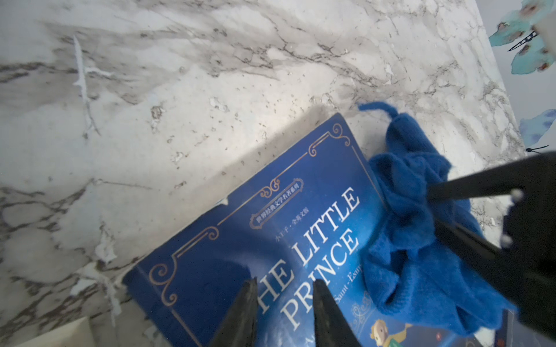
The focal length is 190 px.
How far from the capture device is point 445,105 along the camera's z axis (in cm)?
26.6

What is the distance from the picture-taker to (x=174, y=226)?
0.332 ft

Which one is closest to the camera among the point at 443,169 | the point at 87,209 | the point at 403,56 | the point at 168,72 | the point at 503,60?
the point at 87,209

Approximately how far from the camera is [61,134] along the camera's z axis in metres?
0.088

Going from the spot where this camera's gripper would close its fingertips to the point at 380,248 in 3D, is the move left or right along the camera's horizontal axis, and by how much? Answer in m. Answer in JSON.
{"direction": "right", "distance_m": 0.065}

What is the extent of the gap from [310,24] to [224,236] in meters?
0.181

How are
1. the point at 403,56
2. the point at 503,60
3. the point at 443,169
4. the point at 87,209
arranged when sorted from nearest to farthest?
the point at 87,209 → the point at 443,169 → the point at 403,56 → the point at 503,60

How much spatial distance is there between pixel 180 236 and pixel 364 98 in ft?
0.619

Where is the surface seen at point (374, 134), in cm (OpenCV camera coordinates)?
(9.1, -3.7, 18.7)

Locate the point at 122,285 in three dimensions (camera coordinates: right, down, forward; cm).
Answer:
(-7.1, 4.7, 8.8)

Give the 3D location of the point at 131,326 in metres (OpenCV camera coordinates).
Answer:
(-0.066, 0.063, 0.087)

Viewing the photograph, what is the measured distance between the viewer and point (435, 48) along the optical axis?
284 millimetres

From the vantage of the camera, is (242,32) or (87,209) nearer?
(87,209)

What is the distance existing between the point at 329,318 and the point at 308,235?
4.6 cm

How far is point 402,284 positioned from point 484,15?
23.18 inches

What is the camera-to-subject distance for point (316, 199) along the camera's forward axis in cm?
11.8

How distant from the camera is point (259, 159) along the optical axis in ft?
0.425

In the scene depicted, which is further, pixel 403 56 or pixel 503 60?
pixel 503 60

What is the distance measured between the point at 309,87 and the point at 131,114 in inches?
4.85

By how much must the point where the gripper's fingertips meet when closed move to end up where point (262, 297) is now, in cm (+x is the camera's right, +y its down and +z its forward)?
(-0.9, 0.7, 0.3)

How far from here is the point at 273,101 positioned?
0.142 metres

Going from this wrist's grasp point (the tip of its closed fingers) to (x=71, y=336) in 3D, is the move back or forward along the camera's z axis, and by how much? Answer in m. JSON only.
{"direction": "back", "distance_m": 0.017}

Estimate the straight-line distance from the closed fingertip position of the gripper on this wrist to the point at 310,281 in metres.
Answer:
0.023

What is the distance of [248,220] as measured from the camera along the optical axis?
101 mm

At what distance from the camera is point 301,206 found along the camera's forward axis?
11.4cm

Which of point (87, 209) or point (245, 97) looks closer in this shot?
point (87, 209)
